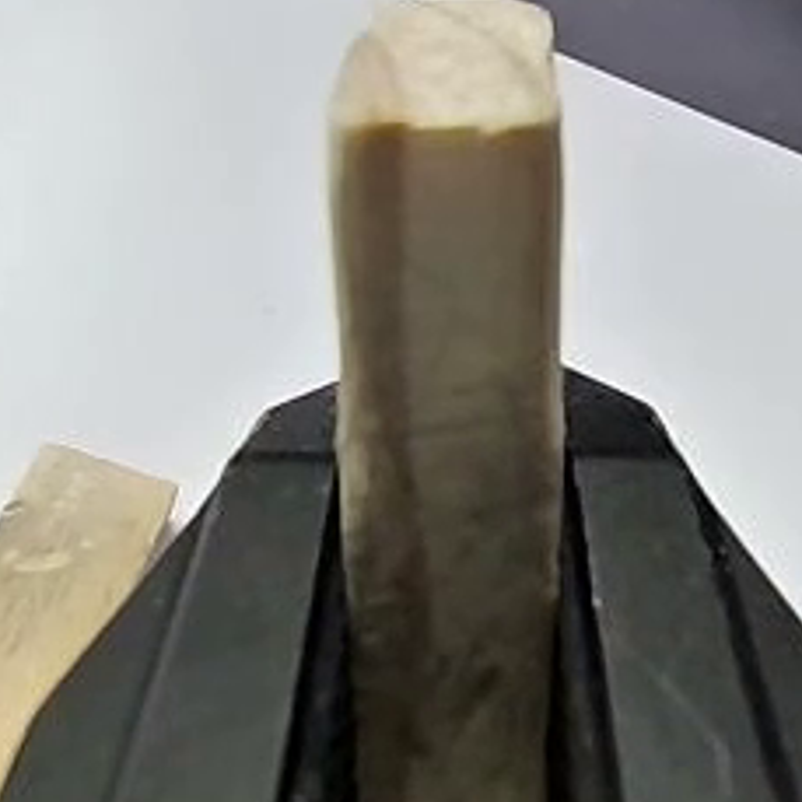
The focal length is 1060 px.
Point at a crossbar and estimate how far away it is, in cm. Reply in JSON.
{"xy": [450, 201], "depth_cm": 5.7}
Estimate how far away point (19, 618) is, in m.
0.166
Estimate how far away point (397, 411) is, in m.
0.061
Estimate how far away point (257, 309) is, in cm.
25.5
